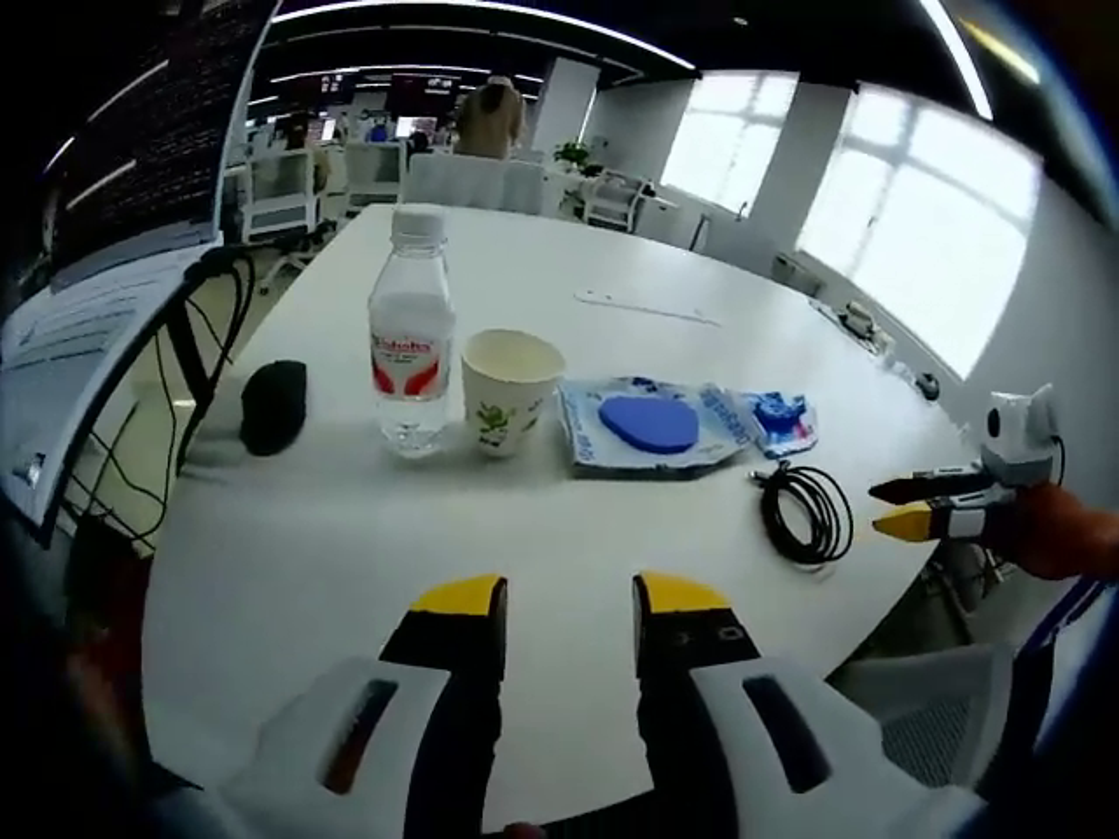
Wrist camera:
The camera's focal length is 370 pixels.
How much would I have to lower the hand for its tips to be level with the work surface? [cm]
10.1 cm.
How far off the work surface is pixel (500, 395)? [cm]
6.6 cm.
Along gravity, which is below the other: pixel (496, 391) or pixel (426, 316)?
Pixel (496, 391).
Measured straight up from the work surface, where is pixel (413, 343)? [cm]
10.3 cm.
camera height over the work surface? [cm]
21.7 cm.
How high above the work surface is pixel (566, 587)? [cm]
0.0 cm.
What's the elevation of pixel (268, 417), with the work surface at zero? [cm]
2.1 cm.
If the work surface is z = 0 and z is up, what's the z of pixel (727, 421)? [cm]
1.9 cm.
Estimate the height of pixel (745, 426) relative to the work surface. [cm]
2.4 cm.
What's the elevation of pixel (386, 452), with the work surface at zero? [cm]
0.0 cm.
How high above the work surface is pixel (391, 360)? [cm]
9.0 cm.
